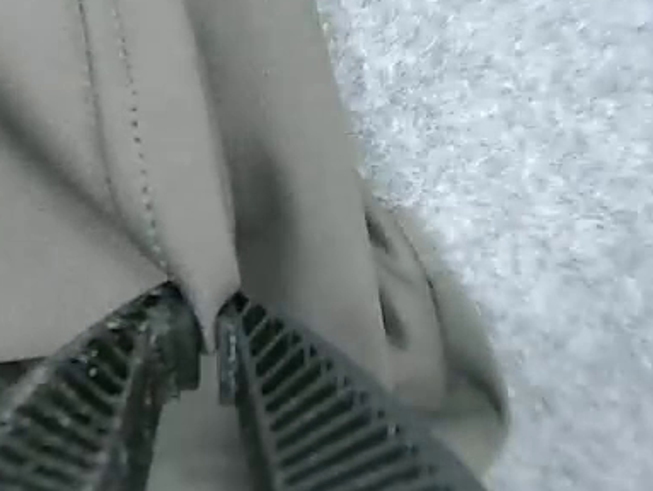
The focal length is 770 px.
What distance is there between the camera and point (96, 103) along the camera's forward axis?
0.444 ft

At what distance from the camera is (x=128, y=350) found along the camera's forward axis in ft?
0.373

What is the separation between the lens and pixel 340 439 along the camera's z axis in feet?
0.320

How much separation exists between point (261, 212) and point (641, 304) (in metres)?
0.099

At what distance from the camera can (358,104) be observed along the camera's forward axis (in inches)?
6.95

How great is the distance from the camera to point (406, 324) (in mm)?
156

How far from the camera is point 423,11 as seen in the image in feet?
0.582

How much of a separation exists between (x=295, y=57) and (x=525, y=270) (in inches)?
3.05

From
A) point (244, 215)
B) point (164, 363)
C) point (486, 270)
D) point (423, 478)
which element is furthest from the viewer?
point (486, 270)

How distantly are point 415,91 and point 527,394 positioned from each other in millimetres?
75

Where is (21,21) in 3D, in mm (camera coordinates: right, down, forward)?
(-56, -41, 135)

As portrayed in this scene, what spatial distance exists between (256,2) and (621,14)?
9.1 cm

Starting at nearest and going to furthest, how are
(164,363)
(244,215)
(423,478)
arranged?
1. (423,478)
2. (164,363)
3. (244,215)

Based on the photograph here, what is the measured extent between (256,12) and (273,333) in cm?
6.4

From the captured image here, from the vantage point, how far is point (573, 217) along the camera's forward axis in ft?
0.619

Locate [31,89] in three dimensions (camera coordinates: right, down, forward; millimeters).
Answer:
(-53, -28, 134)

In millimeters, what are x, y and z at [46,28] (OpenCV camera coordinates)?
(-51, -40, 136)

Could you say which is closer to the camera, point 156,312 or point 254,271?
point 156,312

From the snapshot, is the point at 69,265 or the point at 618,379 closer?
the point at 69,265

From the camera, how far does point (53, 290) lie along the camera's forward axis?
0.460ft

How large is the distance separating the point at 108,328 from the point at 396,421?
44mm

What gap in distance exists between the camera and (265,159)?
0.146 m

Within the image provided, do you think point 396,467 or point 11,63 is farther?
point 11,63
